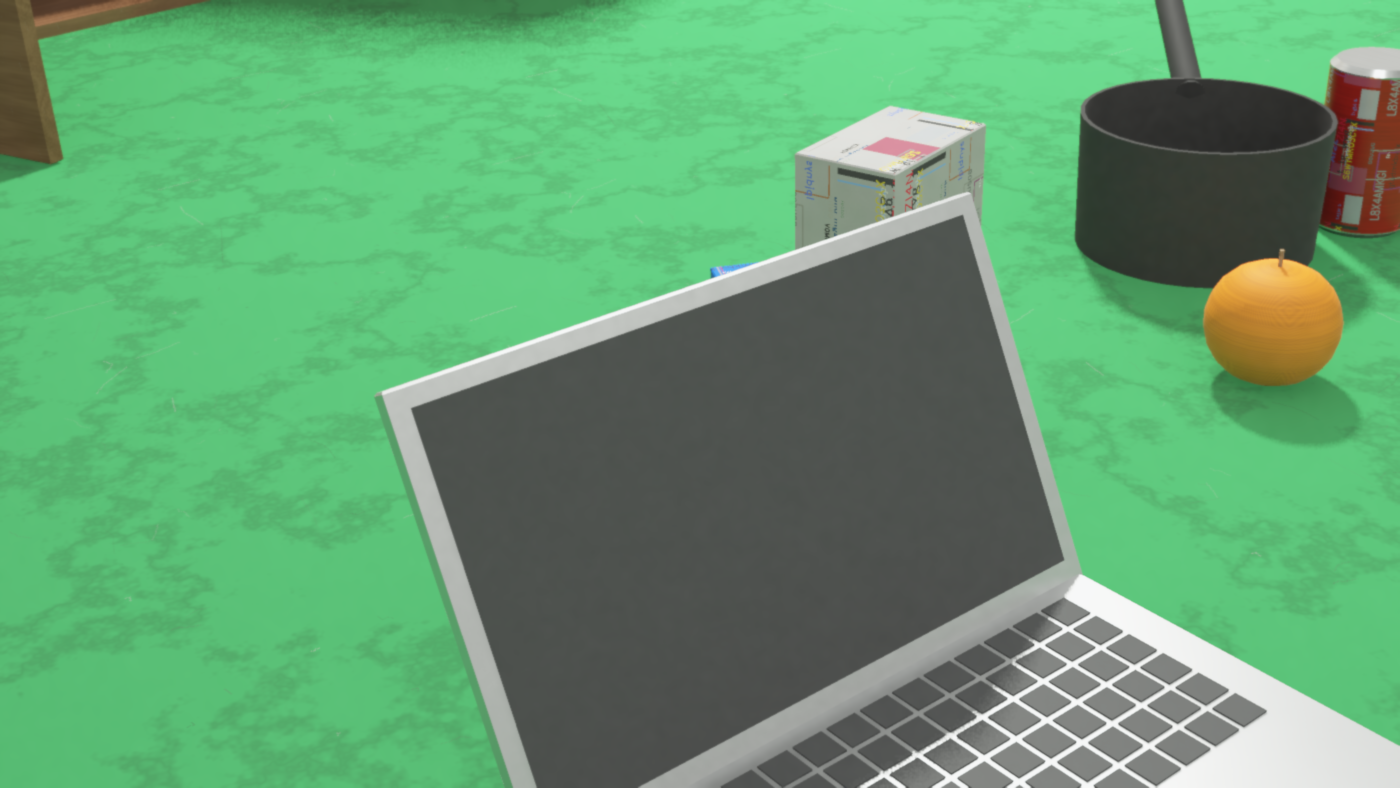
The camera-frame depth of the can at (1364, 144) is 116.1 centimetres.
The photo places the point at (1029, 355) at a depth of 104.3 centimetres.
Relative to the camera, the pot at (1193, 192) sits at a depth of 109.6 centimetres.
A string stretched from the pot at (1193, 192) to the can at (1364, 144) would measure 15.7 centimetres.
